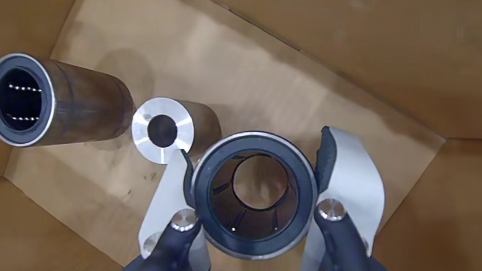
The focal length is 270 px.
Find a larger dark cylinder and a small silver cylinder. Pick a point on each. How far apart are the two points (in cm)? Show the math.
Larger dark cylinder: pixel (21, 97), depth ≈ 15.8 cm
Small silver cylinder: pixel (163, 128), depth ≈ 15.9 cm
Gap across the image ≈ 8.9 cm
Depth gap = 15.9 - 15.8 = 0.1 cm
Distance = √(gap across the image² + depth gap²) = √(8.9² + 0.1²) = 8.9 cm
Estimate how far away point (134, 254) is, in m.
0.216
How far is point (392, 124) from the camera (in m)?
0.175
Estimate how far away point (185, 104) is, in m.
0.159
